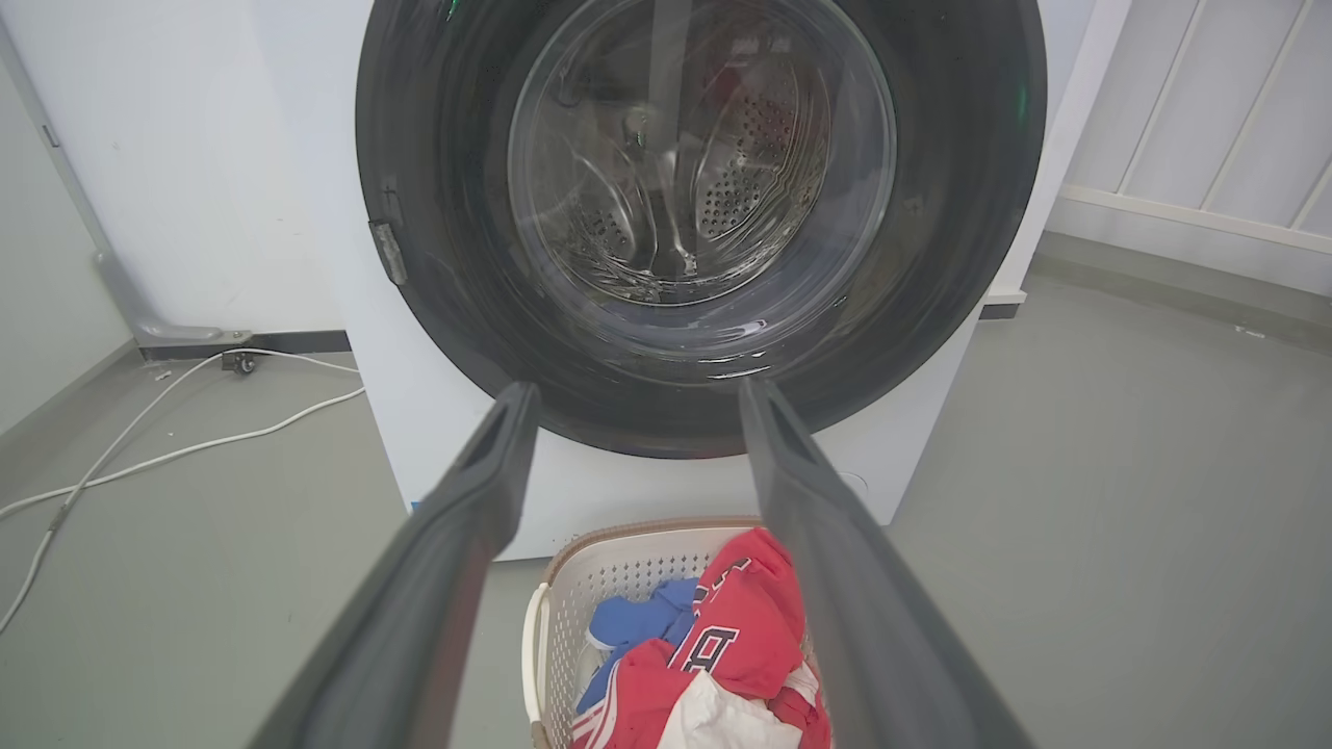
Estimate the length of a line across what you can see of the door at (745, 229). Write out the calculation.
Physical size ≈ 48.6 cm
Edge pixels: (369, 229), (1017, 229)
Size in pixels = 1017 - 369 = 648 px
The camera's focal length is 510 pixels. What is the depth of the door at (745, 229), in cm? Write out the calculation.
Distance = focal length * physical size / size in pixels = 510 * 48.6 / 648 = 38.2 cm
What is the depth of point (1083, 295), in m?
1.397
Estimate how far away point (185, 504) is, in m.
0.736
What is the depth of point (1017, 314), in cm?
129.4
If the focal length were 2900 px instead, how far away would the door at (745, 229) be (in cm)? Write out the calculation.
Distance = focal length * physical size / size in pixels = 2900 * 48.6 / 648 = 217.5 cm
